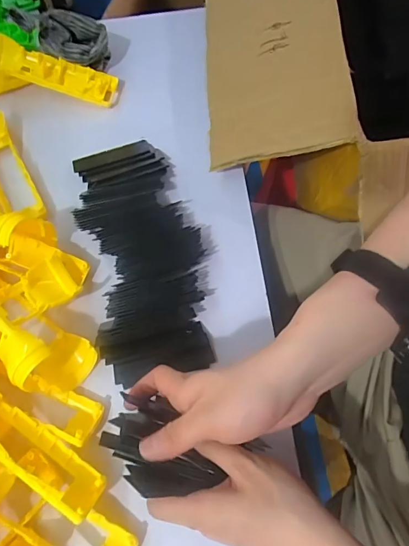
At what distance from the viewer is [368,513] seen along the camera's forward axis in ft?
1.39

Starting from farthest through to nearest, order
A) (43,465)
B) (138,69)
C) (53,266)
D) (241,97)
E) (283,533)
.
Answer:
(138,69) → (241,97) → (53,266) → (43,465) → (283,533)

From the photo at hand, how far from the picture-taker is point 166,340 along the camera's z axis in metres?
0.39

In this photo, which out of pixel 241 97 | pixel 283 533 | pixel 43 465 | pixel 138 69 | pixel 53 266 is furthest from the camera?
pixel 138 69

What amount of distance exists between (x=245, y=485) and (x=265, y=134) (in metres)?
0.33

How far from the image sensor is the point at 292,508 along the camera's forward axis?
0.897 ft

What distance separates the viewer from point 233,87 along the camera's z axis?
1.543 feet

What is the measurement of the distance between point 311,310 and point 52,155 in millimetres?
367

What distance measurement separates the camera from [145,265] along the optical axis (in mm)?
411

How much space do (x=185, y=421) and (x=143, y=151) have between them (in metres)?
0.33

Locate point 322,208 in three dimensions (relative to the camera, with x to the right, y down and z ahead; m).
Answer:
(0.153, -0.085, 0.544)

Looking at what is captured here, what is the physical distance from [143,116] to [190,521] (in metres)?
0.44

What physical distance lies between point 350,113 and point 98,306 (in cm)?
31.4

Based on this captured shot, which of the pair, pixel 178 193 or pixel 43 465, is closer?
pixel 43 465

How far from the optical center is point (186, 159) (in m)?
0.49

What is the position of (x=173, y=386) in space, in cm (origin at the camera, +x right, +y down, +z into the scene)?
(-2.4, 8.7, 31.3)

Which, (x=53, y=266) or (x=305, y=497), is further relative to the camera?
(x=53, y=266)

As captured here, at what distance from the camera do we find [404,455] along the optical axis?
36.5 centimetres

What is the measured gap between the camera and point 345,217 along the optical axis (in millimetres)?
536

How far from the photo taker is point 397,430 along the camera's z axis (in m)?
0.38

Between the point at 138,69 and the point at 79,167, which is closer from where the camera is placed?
the point at 79,167

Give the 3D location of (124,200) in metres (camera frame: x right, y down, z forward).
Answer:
(-0.086, -0.077, 0.434)

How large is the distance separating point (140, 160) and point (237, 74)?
5.80 inches
